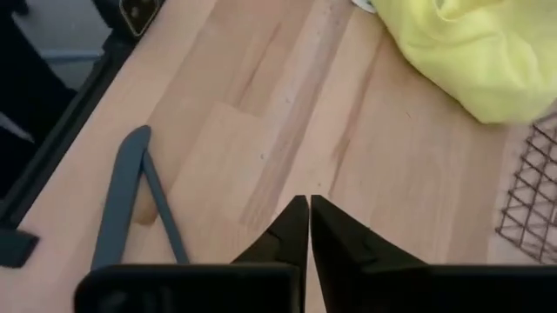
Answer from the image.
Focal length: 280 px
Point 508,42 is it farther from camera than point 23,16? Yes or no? no
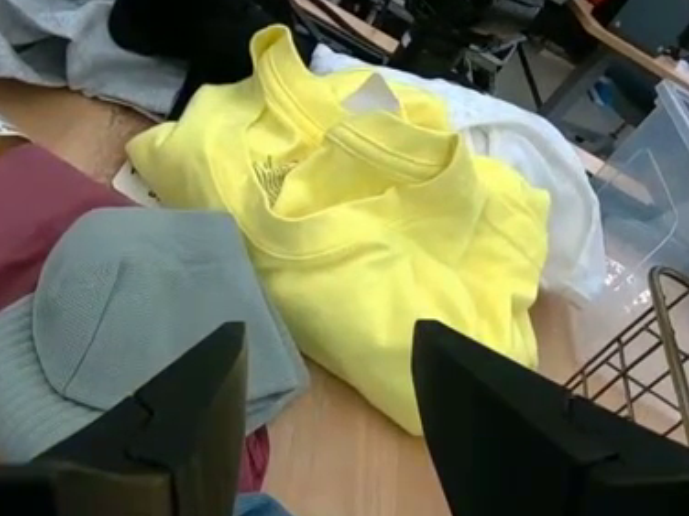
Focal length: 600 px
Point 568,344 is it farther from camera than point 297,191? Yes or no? yes
